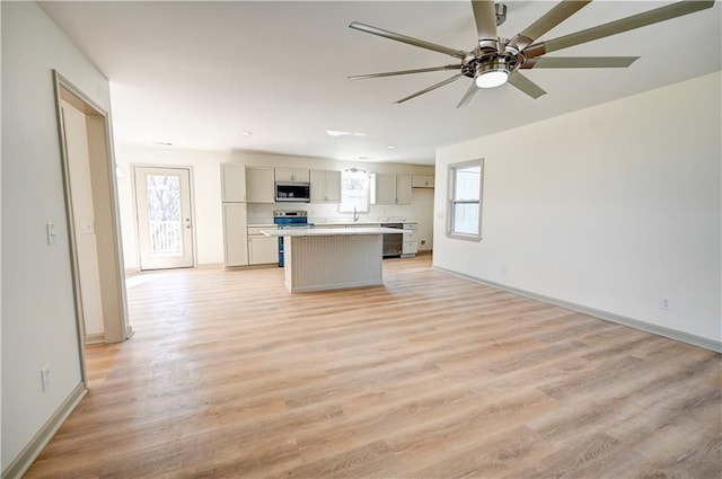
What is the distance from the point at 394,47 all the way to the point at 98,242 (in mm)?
2927

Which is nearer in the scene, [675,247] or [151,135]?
[675,247]

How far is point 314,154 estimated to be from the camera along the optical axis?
6742mm

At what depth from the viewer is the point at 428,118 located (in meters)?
3.98

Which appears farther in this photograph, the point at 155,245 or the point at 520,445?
the point at 155,245

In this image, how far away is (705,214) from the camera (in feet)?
9.22

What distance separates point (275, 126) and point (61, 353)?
337cm

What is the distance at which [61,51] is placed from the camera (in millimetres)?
2008

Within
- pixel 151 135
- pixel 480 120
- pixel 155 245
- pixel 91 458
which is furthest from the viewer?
pixel 155 245

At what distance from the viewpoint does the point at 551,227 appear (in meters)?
4.09

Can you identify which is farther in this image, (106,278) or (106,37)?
(106,278)

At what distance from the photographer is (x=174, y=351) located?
276cm

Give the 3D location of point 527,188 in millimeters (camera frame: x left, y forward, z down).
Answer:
(-2304, 4379, -703)

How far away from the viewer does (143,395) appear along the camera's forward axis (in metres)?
2.13

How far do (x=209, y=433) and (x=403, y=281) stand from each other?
12.8 feet

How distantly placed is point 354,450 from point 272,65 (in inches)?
107

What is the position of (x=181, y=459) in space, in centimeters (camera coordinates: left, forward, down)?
(91, 160, 111)

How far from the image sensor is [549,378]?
2.35 meters

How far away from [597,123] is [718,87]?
0.94m

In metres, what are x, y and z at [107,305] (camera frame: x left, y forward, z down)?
(2.28, 2.85, 0.60)

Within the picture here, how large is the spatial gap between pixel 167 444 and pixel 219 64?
2596 mm

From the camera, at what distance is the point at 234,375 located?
2369 millimetres

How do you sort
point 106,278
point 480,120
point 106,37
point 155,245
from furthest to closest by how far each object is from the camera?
point 155,245, point 480,120, point 106,278, point 106,37
